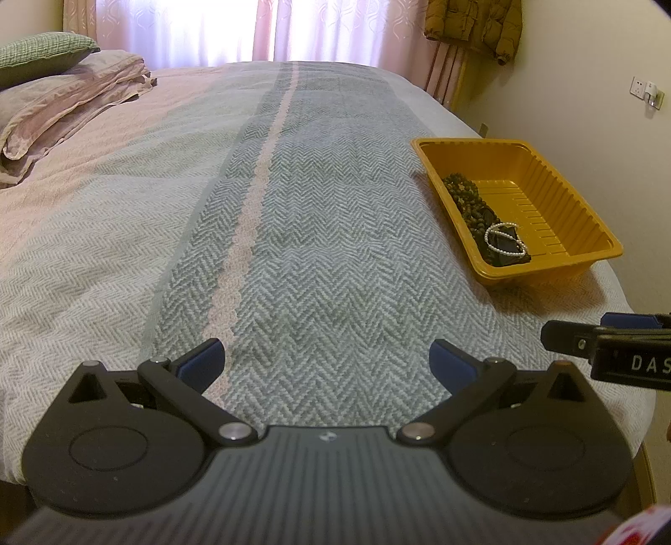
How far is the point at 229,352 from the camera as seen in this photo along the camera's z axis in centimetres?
21.0

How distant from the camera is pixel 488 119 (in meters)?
1.732

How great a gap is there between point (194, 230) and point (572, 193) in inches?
17.53

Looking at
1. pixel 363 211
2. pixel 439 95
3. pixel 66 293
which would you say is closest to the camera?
pixel 66 293

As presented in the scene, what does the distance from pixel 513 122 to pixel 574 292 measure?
1.735 meters

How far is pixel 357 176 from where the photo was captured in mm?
447

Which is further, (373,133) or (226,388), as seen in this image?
(373,133)

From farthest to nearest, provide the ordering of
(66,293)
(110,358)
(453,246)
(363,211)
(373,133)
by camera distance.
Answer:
(373,133) > (363,211) > (453,246) > (66,293) > (110,358)

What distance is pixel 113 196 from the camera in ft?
1.087

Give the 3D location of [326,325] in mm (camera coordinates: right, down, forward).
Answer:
(-1, 47, 240)

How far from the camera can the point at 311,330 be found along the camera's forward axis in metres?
0.236

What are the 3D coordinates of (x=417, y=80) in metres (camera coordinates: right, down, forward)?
(0.614, -1.243, 1.764)

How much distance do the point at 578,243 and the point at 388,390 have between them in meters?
0.316

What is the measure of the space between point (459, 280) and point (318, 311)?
0.144m

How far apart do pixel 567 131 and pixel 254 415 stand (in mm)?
1744

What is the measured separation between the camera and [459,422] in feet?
0.200

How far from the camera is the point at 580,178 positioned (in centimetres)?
107.7

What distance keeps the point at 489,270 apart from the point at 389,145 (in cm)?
36.3

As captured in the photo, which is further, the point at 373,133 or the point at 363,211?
the point at 373,133

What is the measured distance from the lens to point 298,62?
3.775ft

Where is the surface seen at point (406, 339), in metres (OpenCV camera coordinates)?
(0.064, 0.060, 0.240)

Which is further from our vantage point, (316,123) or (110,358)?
(316,123)

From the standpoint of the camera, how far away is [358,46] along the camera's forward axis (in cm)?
158.9
